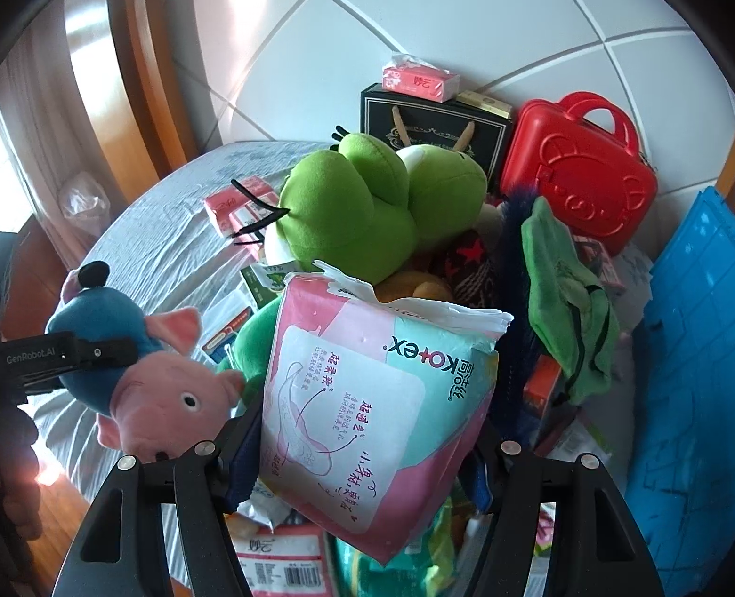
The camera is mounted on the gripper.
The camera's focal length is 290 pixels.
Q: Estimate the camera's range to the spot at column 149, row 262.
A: about 41.5 centimetres
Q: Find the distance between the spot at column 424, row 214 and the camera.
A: about 22.9 centimetres
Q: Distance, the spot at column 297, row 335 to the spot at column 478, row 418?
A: about 6.0 centimetres
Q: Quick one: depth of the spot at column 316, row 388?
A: about 8.2 centimetres
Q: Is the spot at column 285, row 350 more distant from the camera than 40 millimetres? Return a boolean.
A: true
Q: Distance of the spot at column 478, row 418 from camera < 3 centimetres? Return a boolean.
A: false
